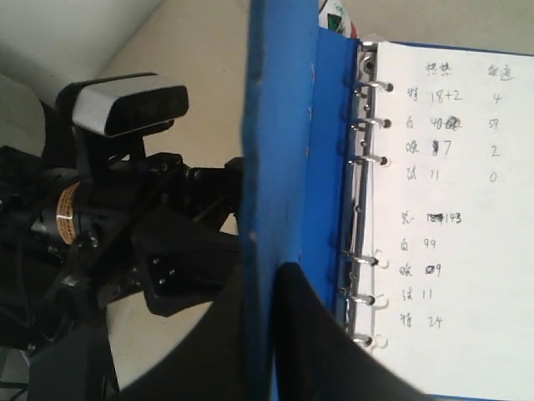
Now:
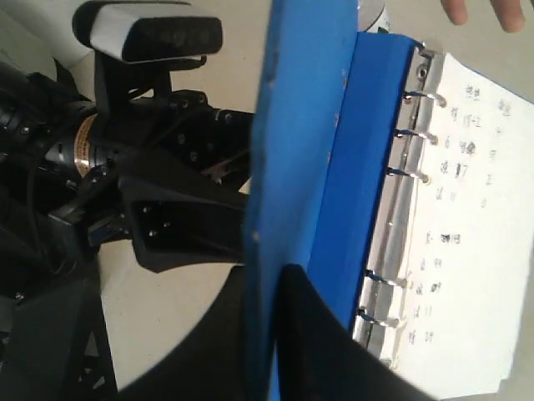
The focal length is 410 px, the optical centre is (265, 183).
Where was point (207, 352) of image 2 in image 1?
on the gripper
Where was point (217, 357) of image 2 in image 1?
on the gripper
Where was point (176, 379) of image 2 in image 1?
on the gripper
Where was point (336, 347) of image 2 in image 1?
on the gripper
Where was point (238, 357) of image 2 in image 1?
on the gripper
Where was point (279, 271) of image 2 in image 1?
on the gripper
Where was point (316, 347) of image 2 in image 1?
on the gripper
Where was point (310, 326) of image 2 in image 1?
on the gripper
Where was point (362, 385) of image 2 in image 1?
on the gripper
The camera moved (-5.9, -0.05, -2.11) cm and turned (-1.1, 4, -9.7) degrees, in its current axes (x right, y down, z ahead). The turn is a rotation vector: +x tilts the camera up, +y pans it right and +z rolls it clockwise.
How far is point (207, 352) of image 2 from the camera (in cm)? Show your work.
In image 1: it moves with the camera, so can't triangulate
Estimated depth ~ 7.3 cm
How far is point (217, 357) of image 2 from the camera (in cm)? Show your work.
In image 1: it moves with the camera, so can't triangulate
Estimated depth ~ 7.1 cm
